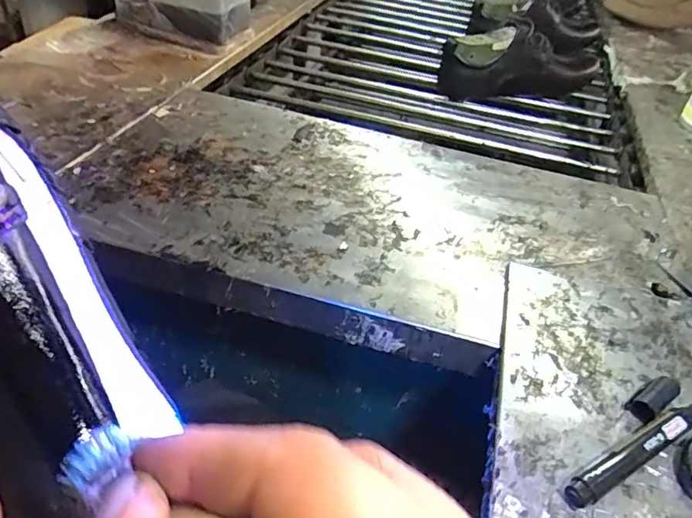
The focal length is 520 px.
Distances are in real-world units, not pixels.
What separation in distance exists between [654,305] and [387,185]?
0.885ft

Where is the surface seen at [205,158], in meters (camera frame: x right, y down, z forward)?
(-0.145, -0.104, 0.546)

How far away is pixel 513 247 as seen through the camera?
47.5 cm

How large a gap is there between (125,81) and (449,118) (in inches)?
18.19

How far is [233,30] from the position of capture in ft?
2.713

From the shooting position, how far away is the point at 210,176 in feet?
1.702

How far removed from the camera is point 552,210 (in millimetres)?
533

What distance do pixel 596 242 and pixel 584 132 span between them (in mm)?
397

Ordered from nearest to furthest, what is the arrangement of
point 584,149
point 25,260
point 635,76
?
1. point 25,260
2. point 584,149
3. point 635,76

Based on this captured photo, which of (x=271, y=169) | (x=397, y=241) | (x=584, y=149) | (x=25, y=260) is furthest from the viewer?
(x=584, y=149)

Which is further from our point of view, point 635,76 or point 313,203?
point 635,76

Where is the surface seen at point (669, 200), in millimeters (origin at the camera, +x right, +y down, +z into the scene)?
(362, -65, 573)

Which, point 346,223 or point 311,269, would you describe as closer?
point 311,269

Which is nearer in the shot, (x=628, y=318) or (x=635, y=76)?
(x=628, y=318)

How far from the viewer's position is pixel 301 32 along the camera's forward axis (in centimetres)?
105.4

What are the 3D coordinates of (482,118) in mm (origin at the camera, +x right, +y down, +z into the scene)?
(214, -221, 818)

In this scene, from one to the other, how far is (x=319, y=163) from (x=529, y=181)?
0.759 ft

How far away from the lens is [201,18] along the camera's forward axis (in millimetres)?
777

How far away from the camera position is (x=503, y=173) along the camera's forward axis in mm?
581

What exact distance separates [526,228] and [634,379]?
0.613ft

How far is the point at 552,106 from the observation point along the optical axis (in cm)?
86.9

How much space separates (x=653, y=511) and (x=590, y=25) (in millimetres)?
1012

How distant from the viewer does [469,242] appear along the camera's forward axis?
1.559ft
